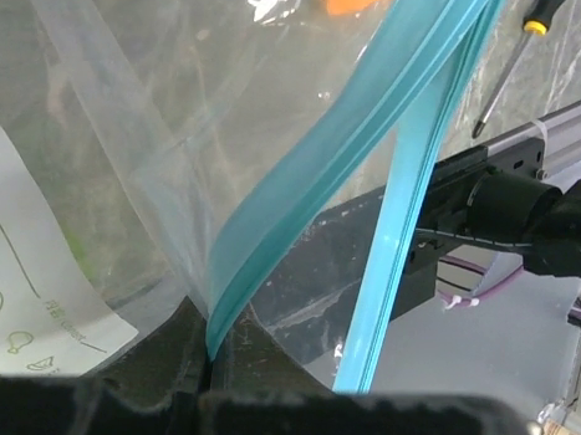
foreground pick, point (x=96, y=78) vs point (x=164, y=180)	Point (x=96, y=78)
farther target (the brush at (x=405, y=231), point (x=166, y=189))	Not in view
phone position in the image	Phone not found
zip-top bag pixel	(x=92, y=59)
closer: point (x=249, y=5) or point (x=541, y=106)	Point (x=249, y=5)
